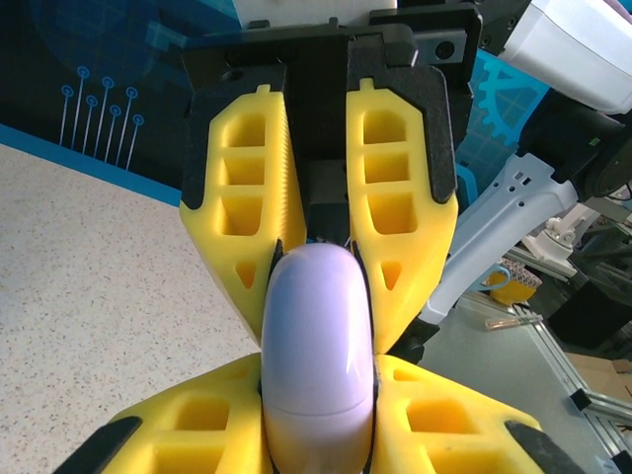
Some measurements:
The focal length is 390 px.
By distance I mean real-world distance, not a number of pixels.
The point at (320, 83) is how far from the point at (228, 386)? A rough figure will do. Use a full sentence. A string stretched from the point at (228, 386) to the point at (320, 83) would measure 4 inches.
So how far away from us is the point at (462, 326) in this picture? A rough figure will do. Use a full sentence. In camera coordinates, the point at (462, 326) has a depth of 29 inches.
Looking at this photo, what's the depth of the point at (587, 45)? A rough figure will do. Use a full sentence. In this image, the depth of the point at (587, 45) is roughly 10 inches.
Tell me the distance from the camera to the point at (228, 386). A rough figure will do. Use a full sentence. The depth at the point at (228, 386) is 3 inches.
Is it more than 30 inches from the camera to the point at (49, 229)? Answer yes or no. no
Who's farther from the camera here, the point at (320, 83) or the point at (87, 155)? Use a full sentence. Of the point at (320, 83) and the point at (87, 155), the one farther from the camera is the point at (87, 155).
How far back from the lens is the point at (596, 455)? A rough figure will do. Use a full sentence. In this image, the depth of the point at (596, 455) is roughly 24 inches.
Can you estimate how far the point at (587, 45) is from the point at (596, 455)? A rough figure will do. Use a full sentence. The point at (596, 455) and the point at (587, 45) sit about 25 inches from each other.
